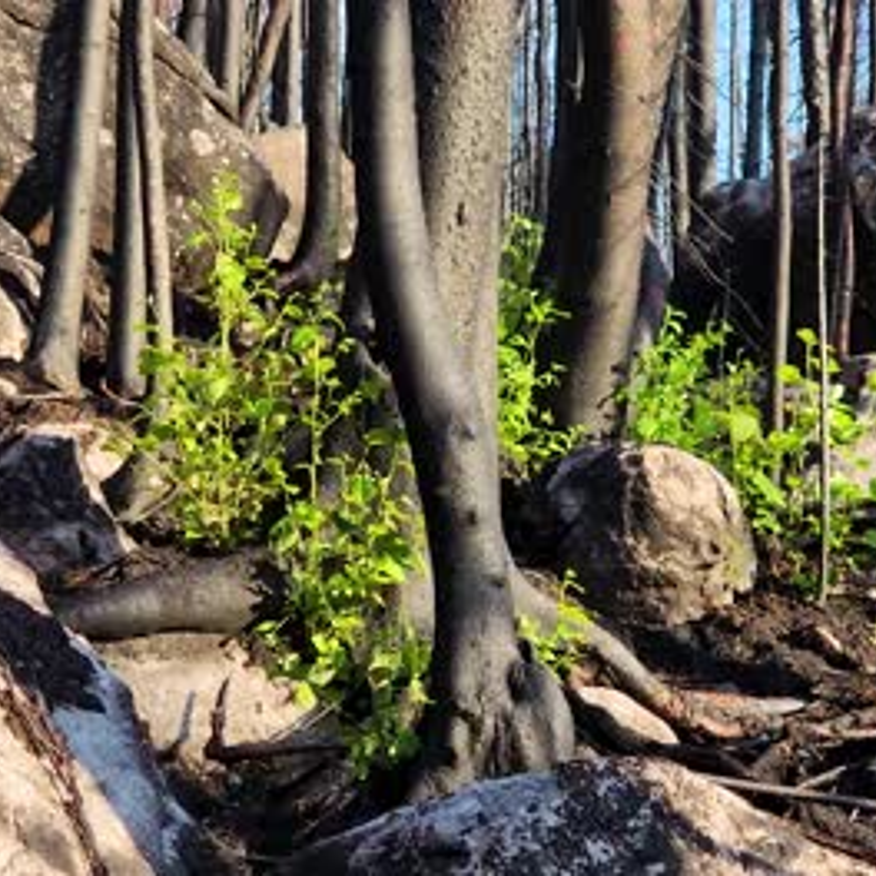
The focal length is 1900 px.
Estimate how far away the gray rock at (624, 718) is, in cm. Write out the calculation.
Edges: (570, 685), (662, 748)
Real size ~ 32.2 cm
Size in pixels = sqrt((662 - 570)**2 + (748 - 685)**2) = 112 px
Depth = focal length * real size / size in pixels = 1900 * 32.2 / 112 = 546.3 cm
